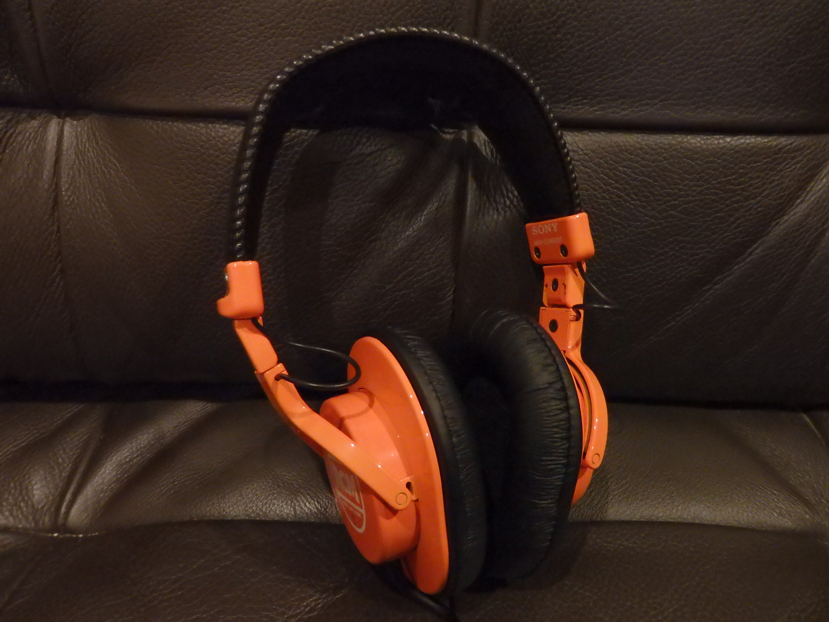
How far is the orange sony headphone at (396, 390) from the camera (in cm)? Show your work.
Opposite edges: (425, 28), (425, 595)
Real size across the view ~ 22.0 cm
Size in pixels = 595 - 28 = 567 px
Focal length ~ 600 px
Depth = focal length * real size / size in pixels = 600 * 22.0 / 567 = 23.3 cm
